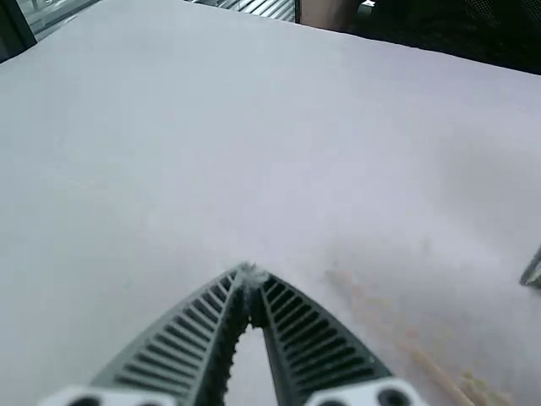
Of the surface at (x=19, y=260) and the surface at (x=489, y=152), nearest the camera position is the surface at (x=19, y=260).
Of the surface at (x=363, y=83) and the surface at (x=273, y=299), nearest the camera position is the surface at (x=273, y=299).
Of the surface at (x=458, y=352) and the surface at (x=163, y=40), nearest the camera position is the surface at (x=458, y=352).
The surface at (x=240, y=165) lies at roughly eleven inches from the camera.
